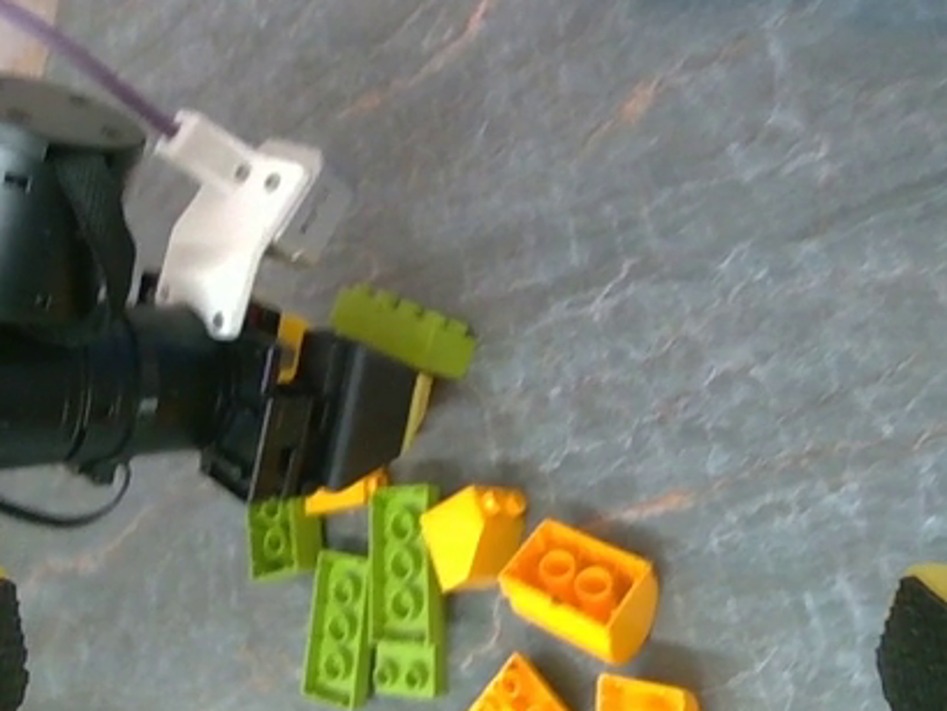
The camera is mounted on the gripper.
Determine the displacement, expressed in the gripper frame, that brings the fingertips to the green brick at (x=336, y=661). (in cm) Use signs: + is right and up and forward.
Answer:
(-5.0, -26.7, 22.0)
Tell me how far the end effector's fingertips are from the green lego at (x=424, y=341). (in cm)
Answer:
30.2
